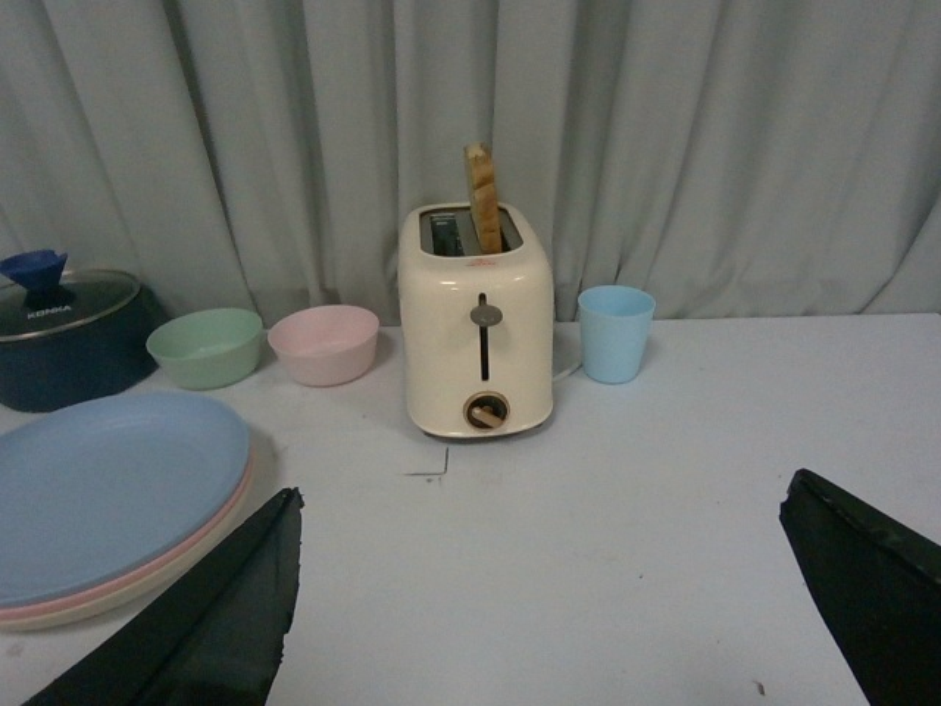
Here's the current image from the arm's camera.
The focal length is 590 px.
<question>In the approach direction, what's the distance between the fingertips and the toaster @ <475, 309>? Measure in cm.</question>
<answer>32.5</answer>
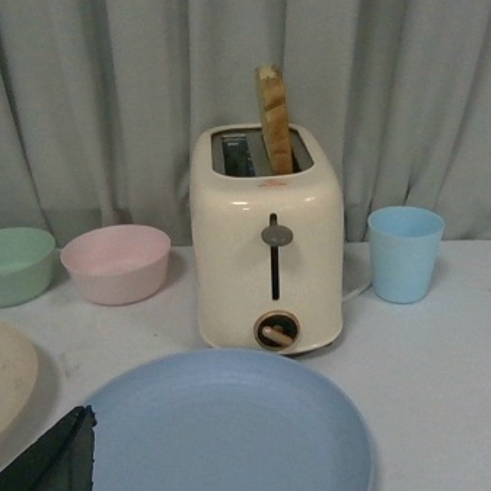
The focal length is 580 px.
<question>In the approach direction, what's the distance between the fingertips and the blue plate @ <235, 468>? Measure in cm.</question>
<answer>21.6</answer>
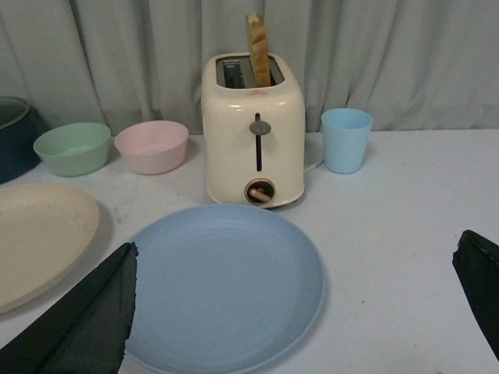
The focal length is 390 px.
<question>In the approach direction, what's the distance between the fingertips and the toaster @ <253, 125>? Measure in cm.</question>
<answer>32.7</answer>
